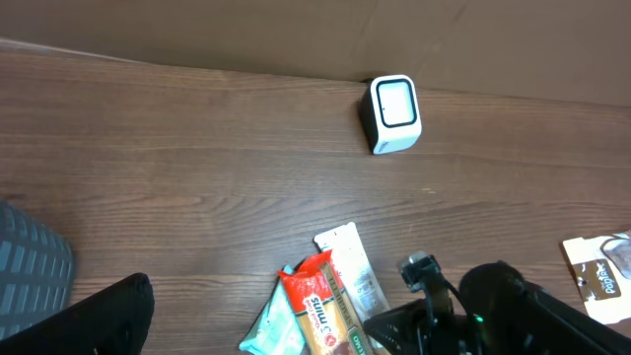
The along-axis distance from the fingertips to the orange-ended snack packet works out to 247 millimeters.
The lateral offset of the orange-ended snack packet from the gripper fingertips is 14 millimeters right.
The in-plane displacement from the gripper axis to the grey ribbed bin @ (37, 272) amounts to 315 millimeters left and 180 millimeters down.
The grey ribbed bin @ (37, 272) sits 415 millimeters from the gripper's fingertips.
